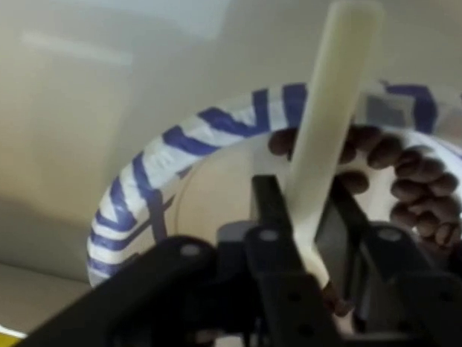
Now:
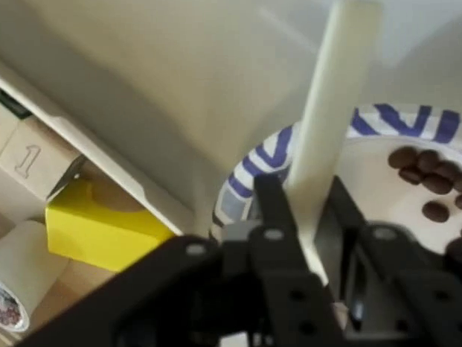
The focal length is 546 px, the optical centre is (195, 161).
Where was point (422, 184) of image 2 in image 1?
hidden
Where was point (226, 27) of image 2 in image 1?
[4, 77]
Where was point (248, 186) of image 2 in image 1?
[113, 261]
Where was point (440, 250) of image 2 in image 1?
[380, 218]
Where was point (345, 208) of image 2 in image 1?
on the gripper
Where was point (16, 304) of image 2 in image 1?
out of view
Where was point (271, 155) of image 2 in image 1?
[115, 219]
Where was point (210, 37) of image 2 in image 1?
out of view
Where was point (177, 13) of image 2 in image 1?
out of view
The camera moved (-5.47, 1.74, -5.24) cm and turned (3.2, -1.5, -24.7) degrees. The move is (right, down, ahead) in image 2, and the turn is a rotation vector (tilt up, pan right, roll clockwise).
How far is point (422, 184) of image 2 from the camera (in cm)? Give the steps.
Same point in image 1: hidden, so can't triangulate
Depth ≈ 23.0 cm
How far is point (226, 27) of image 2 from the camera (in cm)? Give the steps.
Same point in image 1: (4, 77)
Lens distortion: small
With the camera's turn undone = (4, 77) rotated by (-3.2, 1.5, 24.7) degrees = (66, 40)
Shift in x = 66 - 226 = -160 px
Pixels from centre = 66 - 195 = -129 px
Depth = (focal length * move right - pixels from centre * move ahead) / shift = (546 * (-5.47) - (-129) * (-5.24)) / (-160) = (-2986.62 - 675.96) / (-160) = -3662.58 / (-160) = 22.9 cm
